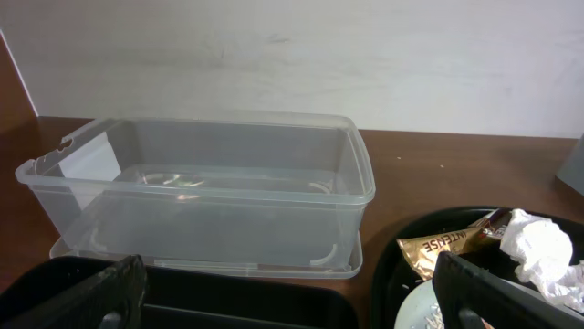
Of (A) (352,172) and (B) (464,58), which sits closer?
(A) (352,172)

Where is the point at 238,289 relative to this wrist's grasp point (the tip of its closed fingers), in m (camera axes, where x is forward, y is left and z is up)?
(0.153, 0.045, -0.070)

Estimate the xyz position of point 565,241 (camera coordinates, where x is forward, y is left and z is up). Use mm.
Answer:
(294, -272, -76)

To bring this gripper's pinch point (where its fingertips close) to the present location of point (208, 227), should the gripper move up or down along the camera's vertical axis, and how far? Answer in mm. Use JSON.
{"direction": "down", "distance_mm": 30}

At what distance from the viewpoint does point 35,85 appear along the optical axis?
604 mm

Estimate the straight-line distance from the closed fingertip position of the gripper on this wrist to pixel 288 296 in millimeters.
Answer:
168

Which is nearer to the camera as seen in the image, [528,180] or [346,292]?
[346,292]

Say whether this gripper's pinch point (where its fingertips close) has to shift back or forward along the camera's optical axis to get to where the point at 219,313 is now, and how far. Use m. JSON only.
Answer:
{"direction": "forward", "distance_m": 0.168}

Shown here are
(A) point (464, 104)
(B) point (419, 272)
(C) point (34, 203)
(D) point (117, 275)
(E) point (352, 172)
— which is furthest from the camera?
(A) point (464, 104)

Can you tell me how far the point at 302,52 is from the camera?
0.563 meters

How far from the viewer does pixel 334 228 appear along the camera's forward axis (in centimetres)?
30.6

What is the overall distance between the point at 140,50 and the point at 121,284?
1.972 feet

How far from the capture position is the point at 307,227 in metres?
0.305

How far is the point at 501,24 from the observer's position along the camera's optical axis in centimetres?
52.8

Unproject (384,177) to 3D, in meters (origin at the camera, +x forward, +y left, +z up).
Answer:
(0.477, -0.146, -0.019)

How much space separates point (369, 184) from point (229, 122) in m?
0.231

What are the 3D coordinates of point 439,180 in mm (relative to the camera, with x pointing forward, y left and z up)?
(477, -236, -24)

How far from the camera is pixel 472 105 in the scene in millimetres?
606

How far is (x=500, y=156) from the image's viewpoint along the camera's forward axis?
55.4 cm

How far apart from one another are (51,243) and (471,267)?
0.405m

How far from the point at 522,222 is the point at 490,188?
0.162 metres

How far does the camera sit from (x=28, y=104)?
0.609 metres

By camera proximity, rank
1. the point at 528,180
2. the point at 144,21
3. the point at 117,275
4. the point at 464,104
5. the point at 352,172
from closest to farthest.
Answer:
the point at 117,275, the point at 352,172, the point at 528,180, the point at 144,21, the point at 464,104

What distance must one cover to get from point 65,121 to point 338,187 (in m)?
0.589

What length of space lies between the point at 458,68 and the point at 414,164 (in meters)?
0.222

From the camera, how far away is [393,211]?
404 millimetres

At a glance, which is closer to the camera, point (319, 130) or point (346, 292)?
point (346, 292)
